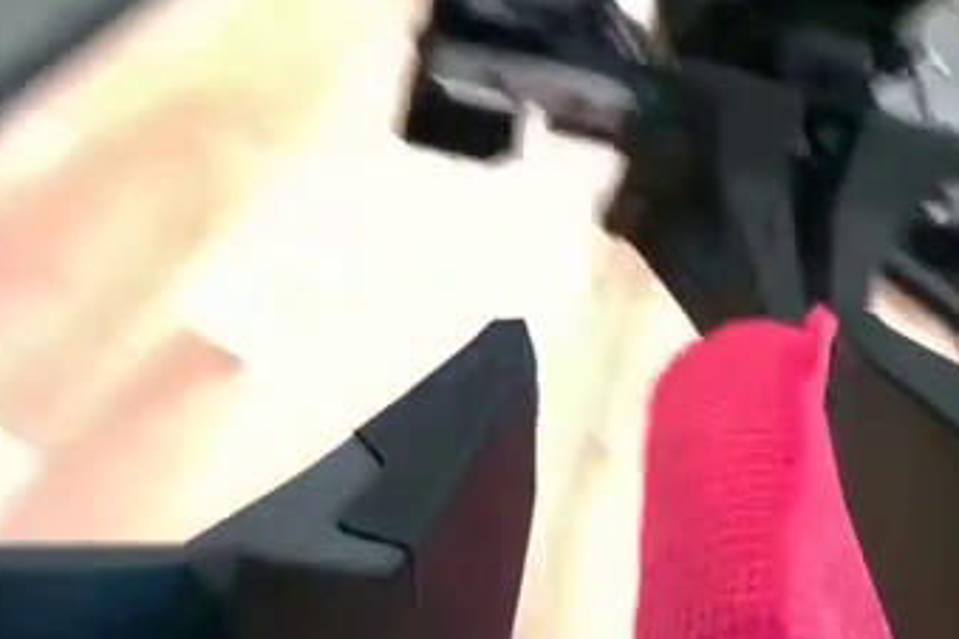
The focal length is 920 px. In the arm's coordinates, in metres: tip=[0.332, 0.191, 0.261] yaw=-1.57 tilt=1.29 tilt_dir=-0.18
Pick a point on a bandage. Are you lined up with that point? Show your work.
Bandage: at (748, 510)
Going straight down, the gripper lands: below the image
Offset right in the image ≈ 0.029 m
Offset up in the image ≈ 0.002 m
Image right, in the arm's axes = (cos(yaw), sin(yaw)) = (cos(-1.57), sin(-1.57)) = (0.001, -1.000)
Image up, in the arm's axes = (-sin(yaw), cos(yaw)) = (1.000, 0.001)
Move = offset right · image right + offset up · image up = 0.029 · (0.001, -1.000) + 0.002 · (1.000, 0.001) = (0.002, -0.029) m
Target = tip + move = (0.332, 0.191) + (0.002, -0.029) = (0.334, 0.162) m
Distance to move = √(0.002² + (-0.029)²) = 0.029 m
Lined up (within 0.02 m)? 0.029 ≥ 0.02, so no
